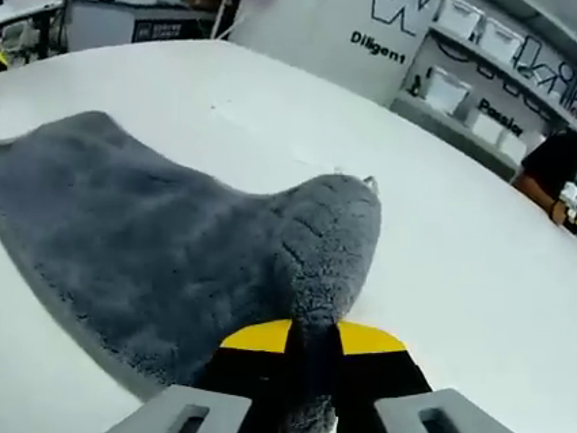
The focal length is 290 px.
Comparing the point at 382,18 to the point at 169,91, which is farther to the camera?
the point at 382,18

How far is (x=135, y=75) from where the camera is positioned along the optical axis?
1.515 ft

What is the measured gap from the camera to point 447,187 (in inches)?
20.41

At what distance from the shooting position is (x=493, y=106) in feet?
6.338

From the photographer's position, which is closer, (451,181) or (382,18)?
(451,181)

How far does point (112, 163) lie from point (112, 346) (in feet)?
0.508

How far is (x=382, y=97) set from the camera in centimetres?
234.4

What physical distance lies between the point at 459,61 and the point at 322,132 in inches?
89.69

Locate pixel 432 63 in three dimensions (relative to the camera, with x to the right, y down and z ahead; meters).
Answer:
(1.234, -1.306, 1.988)

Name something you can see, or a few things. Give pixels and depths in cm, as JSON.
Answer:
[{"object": "towel", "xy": [141, 226], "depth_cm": 18.3}]

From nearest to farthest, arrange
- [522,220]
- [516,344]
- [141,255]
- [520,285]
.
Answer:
[141,255], [516,344], [520,285], [522,220]

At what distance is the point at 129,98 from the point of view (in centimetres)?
38.5

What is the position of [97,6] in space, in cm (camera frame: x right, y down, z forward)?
(-165.9, -168.4, 149.7)

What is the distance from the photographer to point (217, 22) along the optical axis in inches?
80.86

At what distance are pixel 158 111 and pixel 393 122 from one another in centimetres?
63.5

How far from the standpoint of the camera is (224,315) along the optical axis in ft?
0.483

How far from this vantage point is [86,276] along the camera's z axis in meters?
0.142

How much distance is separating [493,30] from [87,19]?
3.212m
